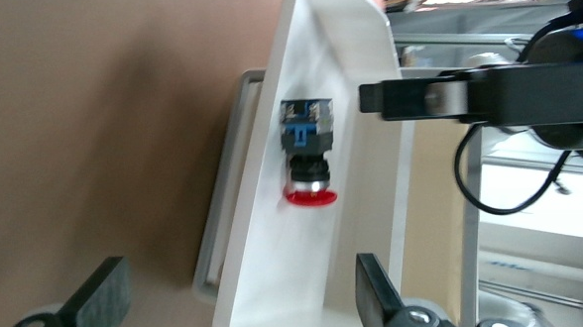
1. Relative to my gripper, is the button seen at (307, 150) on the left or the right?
Right!
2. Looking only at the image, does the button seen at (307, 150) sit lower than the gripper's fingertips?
No.
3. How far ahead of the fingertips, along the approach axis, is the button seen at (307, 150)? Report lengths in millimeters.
About 118 millimeters along the axis.
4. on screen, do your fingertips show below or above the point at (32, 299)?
In the camera image, the fingertips are above the point at (32, 299).
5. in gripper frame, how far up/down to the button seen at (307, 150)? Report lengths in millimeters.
Shift 29 millimeters up.
